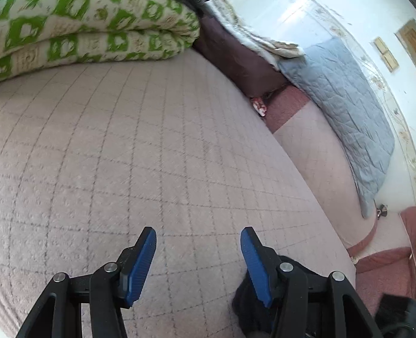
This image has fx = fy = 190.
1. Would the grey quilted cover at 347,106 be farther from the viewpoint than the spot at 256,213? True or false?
true
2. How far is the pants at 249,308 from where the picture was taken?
15.7cm
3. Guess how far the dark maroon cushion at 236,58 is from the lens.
47.4cm
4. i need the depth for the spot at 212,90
43.1cm
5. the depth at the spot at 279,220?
32.0cm
